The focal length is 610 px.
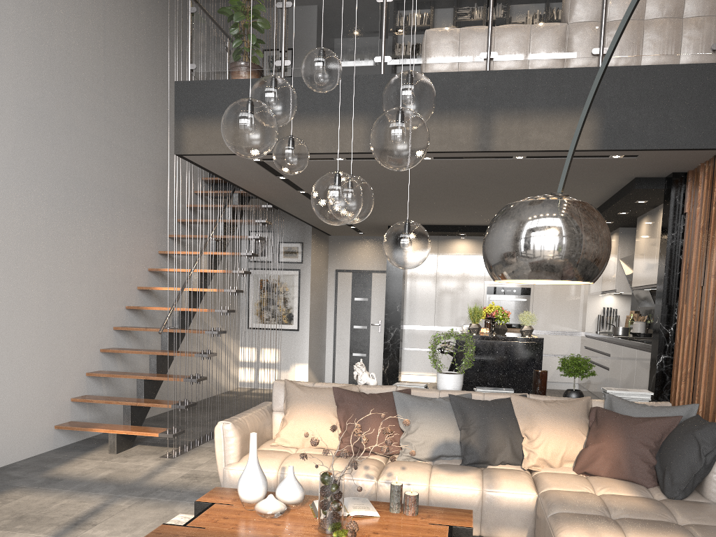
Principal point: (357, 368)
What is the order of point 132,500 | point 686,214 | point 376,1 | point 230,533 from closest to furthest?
point 230,533
point 132,500
point 376,1
point 686,214

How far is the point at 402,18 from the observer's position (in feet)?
15.9

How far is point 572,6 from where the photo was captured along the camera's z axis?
462cm

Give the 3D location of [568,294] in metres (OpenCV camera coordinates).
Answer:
(3.18, -1.12, 9.24)

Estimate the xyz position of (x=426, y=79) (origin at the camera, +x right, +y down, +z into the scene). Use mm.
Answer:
(295, -1237, 2622)

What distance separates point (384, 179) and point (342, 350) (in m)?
5.34

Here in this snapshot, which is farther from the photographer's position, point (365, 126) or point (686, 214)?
point (686, 214)

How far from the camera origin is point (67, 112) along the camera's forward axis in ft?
18.4

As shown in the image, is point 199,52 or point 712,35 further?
point 199,52

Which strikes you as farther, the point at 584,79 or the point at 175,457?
the point at 175,457

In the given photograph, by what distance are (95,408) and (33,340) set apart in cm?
116

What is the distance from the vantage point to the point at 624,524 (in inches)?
119

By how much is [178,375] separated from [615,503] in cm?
427

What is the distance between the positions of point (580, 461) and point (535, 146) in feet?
7.90

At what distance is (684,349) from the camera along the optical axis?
5.06m

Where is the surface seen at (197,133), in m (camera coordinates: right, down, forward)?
(-1.35, -1.97, 5.16)

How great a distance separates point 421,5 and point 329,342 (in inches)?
267

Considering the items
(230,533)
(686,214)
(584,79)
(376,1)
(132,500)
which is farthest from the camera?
(686,214)

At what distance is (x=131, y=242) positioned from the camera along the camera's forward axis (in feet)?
22.2

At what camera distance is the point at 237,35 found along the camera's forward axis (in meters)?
5.10

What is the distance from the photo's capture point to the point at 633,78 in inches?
178

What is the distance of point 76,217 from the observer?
5.82m

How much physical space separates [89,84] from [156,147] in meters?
1.33
